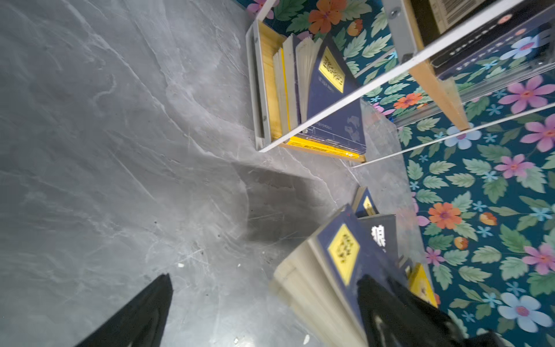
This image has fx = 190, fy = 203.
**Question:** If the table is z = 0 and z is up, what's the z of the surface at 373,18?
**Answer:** It's 0.129 metres up.

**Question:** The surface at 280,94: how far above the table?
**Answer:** It's 0.044 metres up.

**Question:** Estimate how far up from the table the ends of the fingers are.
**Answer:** The tips are 0.143 metres up.

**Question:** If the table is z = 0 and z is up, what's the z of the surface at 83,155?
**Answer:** Its height is 0.000 metres.

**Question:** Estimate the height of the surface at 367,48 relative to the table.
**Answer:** It's 0.086 metres up.

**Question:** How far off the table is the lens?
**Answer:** The camera is at 0.226 metres.

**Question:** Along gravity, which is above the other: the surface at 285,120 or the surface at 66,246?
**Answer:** It's the surface at 285,120.

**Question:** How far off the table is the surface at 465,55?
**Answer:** Its height is 0.229 metres.

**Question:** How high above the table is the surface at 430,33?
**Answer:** It's 0.215 metres up.

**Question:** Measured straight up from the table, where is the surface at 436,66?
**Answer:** Its height is 0.212 metres.

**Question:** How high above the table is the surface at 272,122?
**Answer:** It's 0.037 metres up.

